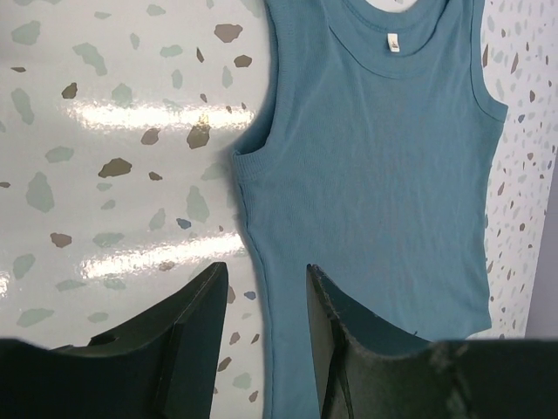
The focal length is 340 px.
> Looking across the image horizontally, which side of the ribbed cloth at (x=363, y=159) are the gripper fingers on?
left
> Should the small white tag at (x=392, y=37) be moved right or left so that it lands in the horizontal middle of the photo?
left
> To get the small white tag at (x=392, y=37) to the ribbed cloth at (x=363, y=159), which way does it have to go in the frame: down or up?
down
